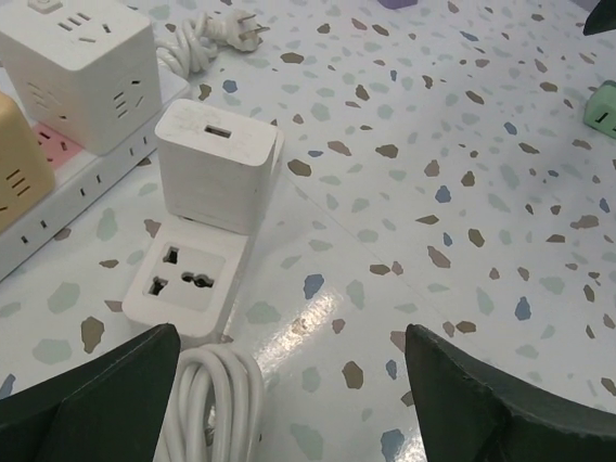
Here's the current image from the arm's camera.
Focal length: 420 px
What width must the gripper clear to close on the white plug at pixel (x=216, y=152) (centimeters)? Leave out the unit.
5.5
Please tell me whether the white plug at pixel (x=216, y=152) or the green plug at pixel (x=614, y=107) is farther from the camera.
green plug
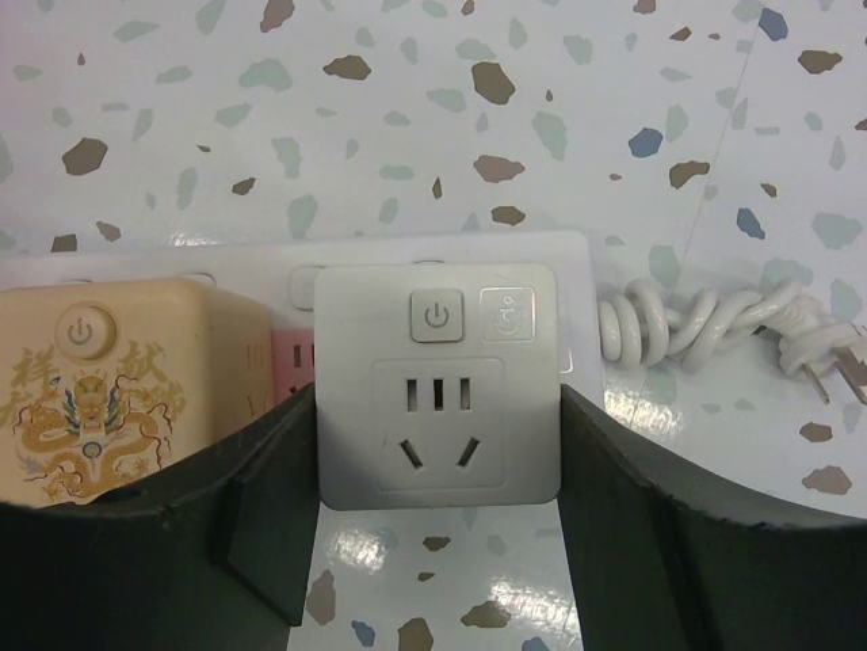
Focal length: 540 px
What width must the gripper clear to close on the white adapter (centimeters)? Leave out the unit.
5.7
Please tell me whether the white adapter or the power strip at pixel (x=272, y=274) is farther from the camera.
power strip
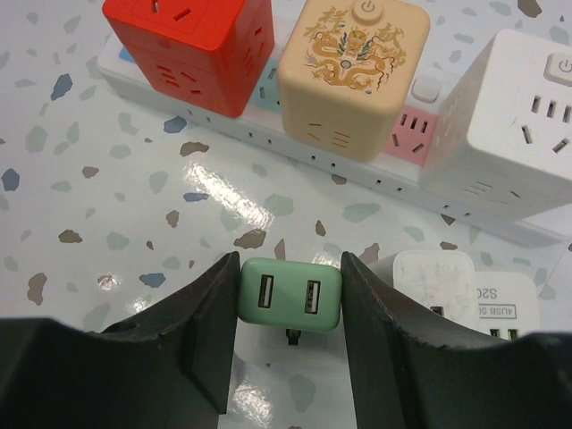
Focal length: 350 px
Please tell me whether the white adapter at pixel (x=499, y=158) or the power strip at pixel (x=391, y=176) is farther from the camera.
power strip
